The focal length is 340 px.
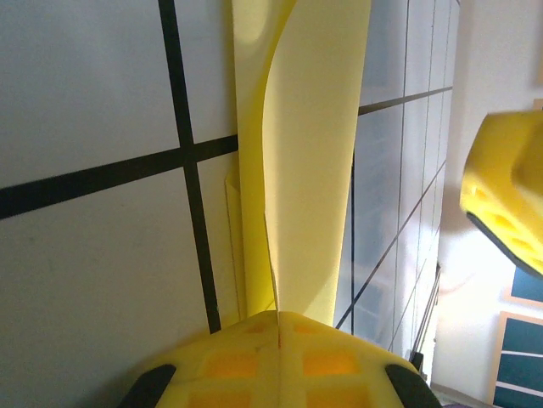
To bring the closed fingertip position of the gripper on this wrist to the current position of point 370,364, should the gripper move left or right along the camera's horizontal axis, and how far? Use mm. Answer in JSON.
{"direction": "right", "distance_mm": 18}

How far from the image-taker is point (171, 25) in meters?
0.06

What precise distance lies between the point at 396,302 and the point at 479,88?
15.21 inches

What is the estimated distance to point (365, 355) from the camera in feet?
0.22

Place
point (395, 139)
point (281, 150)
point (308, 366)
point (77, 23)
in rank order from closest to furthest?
point (77, 23)
point (308, 366)
point (281, 150)
point (395, 139)

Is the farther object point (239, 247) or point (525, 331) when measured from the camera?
point (525, 331)

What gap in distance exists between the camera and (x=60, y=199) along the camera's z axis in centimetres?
5.1

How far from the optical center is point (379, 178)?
0.650 ft

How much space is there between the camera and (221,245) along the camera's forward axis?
8.4 cm

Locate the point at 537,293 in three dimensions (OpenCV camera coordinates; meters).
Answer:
(0.432, 0.141, 0.537)

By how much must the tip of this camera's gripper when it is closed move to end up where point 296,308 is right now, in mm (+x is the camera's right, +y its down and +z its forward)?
(7, -1, 15)

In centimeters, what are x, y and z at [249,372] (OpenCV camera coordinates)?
(-0.4, 3.4, 6.8)

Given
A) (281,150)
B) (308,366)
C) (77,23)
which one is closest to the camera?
(77,23)

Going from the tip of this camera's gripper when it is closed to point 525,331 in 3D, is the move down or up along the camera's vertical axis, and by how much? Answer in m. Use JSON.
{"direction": "down", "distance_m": 0.179}

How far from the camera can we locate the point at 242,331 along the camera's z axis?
0.08 m

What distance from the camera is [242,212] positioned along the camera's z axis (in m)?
0.09

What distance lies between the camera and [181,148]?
2.75 inches

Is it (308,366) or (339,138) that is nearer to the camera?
(308,366)

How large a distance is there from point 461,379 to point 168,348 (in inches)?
30.12

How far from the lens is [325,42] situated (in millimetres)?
102

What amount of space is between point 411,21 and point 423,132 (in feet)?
0.36

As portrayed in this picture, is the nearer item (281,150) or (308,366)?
(308,366)

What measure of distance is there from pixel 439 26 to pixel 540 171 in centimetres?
31.8

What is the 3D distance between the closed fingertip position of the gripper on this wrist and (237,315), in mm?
11

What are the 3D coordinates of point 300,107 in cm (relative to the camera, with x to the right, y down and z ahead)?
(0.9, -2.8, 9.7)

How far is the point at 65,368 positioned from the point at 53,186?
0.03 metres

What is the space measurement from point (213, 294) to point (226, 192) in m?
0.03
